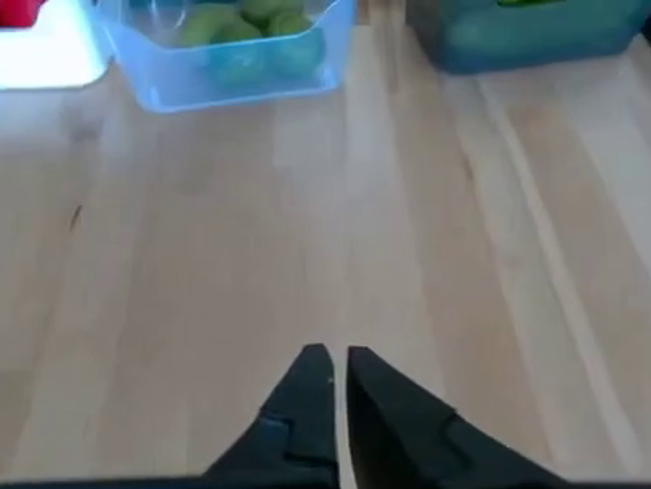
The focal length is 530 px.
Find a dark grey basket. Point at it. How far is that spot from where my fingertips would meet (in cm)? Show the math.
Where the fingertips would meet: pixel (339, 379), depth ≈ 10.9 cm
Dark grey basket: pixel (529, 47), depth ≈ 43.5 cm
Forward = object depth − fingertip depth = 43.5 − 10.9 = 32.6 cm
Right of the fingertips ≈ 19.1 cm
Down from the fingertips ≈ -22.1 cm
Distance = √(forward² + right² + down²) = √(32.6² + 19.1² + (-22.1)²) = 43.8 cm
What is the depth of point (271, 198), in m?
0.378
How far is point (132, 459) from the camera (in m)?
0.276
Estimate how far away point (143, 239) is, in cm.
36.1
